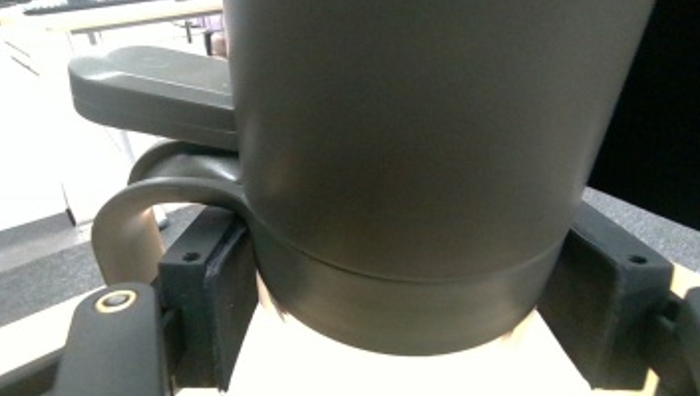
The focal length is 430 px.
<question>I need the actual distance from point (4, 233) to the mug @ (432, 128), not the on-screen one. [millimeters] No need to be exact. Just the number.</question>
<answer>1930</answer>
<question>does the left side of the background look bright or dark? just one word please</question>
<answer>bright</answer>
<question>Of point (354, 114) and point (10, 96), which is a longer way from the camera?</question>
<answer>point (10, 96)</answer>
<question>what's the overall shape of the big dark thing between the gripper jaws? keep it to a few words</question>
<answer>a rounded, tapered cylinder</answer>
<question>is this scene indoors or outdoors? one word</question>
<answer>indoors</answer>
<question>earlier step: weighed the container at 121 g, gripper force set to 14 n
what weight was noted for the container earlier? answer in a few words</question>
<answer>121 g</answer>
